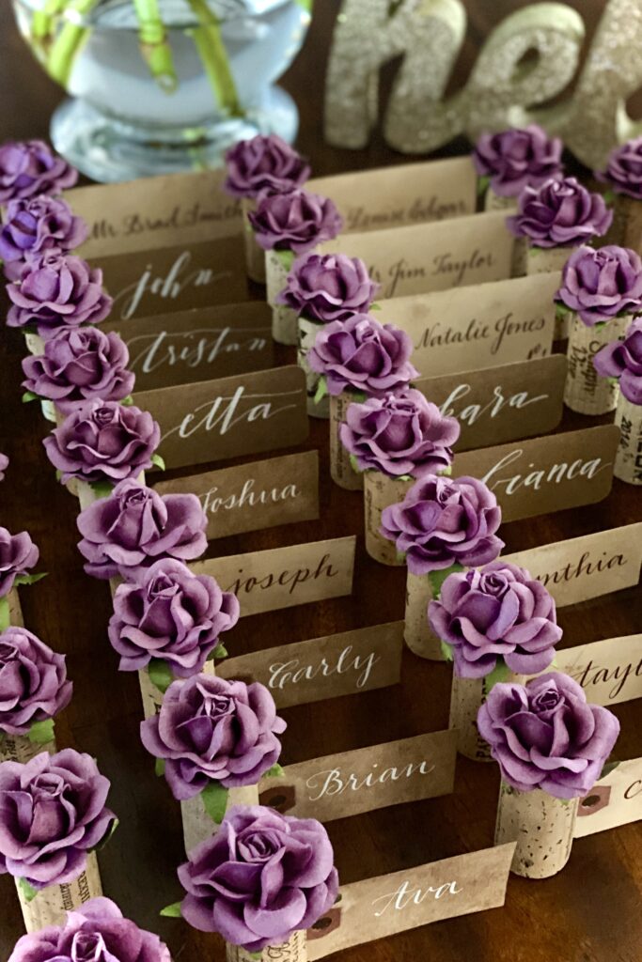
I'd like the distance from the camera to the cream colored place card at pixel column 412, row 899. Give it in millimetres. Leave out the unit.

600

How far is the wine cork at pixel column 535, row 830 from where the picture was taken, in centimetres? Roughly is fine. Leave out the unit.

61

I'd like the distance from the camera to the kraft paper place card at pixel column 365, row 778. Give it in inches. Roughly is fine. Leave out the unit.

25

